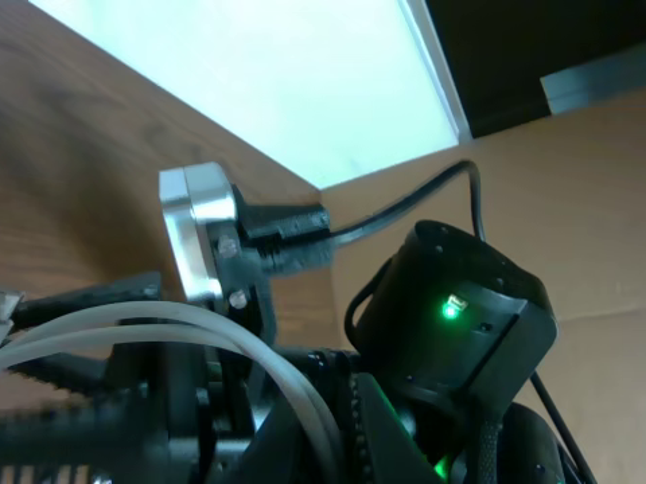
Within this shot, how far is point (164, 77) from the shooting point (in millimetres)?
627

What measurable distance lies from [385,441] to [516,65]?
36.93 inches

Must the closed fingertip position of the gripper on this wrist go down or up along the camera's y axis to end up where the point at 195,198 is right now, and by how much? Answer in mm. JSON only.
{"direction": "up", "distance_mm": 47}

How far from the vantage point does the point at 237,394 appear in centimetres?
15.6

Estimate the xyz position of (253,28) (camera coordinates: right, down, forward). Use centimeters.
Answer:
(-8.9, -27.6, 56.6)

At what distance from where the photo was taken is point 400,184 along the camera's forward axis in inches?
39.72

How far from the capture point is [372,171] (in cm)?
104.1

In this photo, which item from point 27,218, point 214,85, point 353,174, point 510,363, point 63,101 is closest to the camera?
point 510,363

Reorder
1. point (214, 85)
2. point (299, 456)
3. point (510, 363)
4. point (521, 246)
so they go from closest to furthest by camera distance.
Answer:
point (299, 456), point (510, 363), point (214, 85), point (521, 246)

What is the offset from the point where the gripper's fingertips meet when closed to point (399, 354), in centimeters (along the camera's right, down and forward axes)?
(3.0, 1.2, 8.3)

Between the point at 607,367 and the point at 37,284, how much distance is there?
0.89 m

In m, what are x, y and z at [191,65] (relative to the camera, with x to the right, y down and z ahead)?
(-0.183, -0.247, 0.612)

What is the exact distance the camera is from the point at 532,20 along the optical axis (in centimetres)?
74.0

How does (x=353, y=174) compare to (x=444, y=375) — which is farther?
(x=353, y=174)

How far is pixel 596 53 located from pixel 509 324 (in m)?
0.92

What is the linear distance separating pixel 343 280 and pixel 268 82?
504 millimetres

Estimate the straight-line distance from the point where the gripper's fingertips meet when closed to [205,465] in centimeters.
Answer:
6.7

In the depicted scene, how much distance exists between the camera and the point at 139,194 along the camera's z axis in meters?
0.56

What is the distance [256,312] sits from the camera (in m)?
0.15

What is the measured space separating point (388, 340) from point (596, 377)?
2.600 feet

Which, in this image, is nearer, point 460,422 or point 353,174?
point 460,422

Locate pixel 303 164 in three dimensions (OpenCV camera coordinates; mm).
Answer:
(-42, -170, 965)

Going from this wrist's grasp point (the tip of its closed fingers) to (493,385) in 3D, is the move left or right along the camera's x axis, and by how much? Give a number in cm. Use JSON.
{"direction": "right", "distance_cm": 6.9}

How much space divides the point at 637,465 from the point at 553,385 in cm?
17.5

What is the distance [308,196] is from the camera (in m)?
1.04

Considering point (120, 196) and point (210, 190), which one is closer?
point (210, 190)

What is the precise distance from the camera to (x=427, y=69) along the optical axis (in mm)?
702
